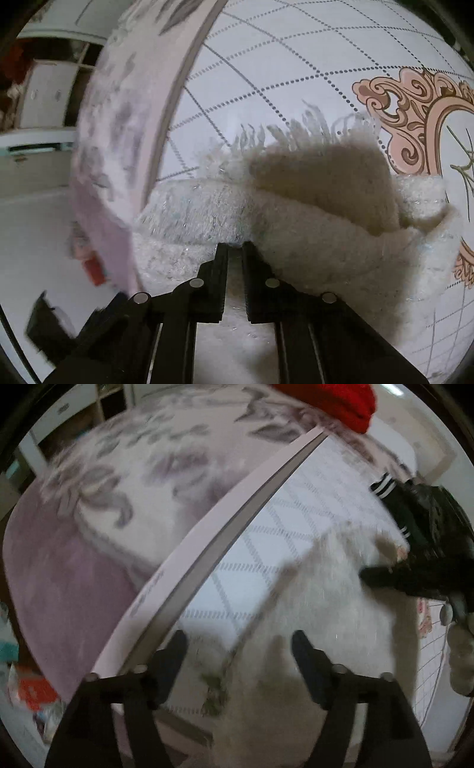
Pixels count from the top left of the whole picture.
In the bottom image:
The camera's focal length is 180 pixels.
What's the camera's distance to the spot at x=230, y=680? around 169 mm
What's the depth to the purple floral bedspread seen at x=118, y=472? around 220 mm
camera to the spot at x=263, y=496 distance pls around 248 mm
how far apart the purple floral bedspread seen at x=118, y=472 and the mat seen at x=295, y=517 around 315 mm
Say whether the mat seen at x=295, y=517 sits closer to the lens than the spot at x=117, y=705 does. no
